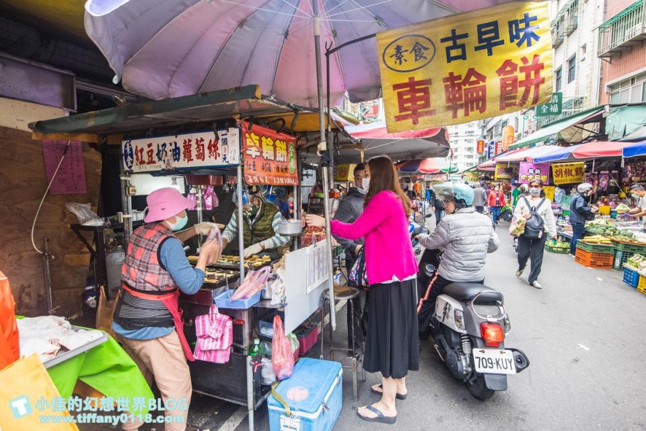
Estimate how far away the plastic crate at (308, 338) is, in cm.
394.1
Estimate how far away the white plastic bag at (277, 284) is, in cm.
300.8
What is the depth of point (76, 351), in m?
2.006
